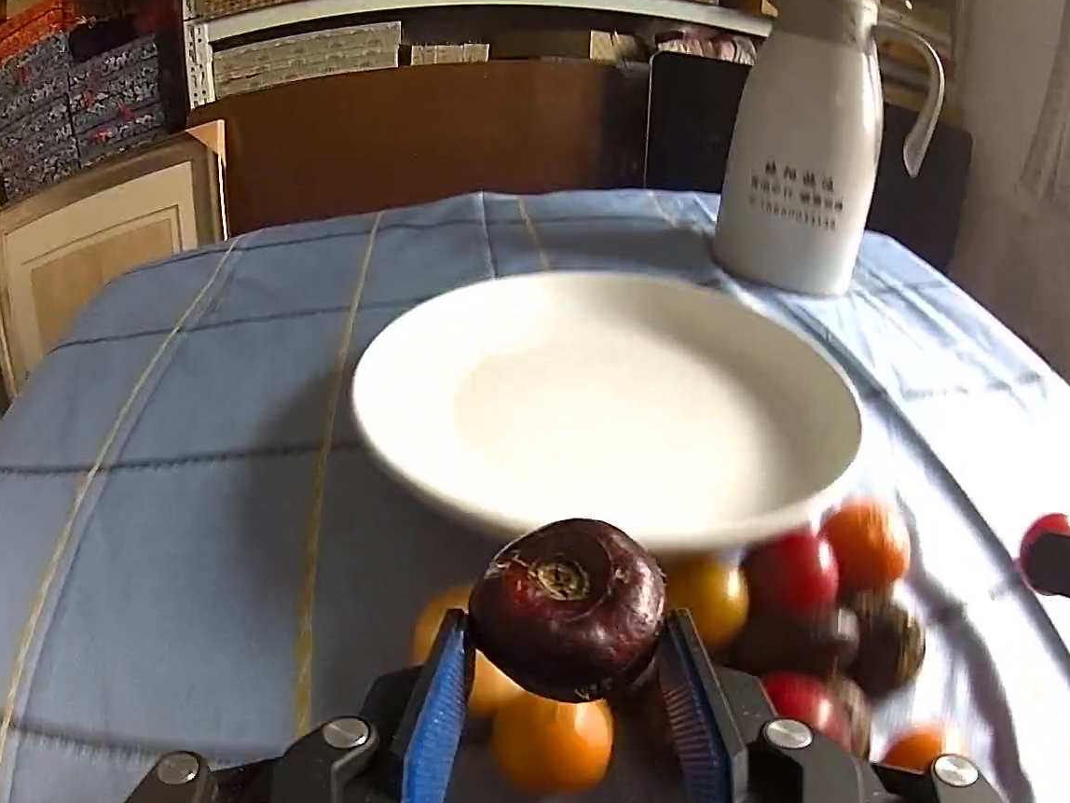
Suppose the dark purple round fruit near (573, 606) and the white jug traded spots. Would the dark purple round fruit near (573, 606) then be farther from the camera than the white jug?
Answer:
Yes
Switching this landscape shot to portrait by rotating it 90 degrees to the left, is the dark purple round fruit near (573, 606) above or below the white jug?
Answer:
Below
If the camera pans right, does the white jug leave the frame earlier or later than whatever is at the centre right now?
Answer:
Later
Which of the dark purple round fruit near (573, 606) or the white jug leaves more empty space between itself and the bottom of the image?
Answer:
The white jug
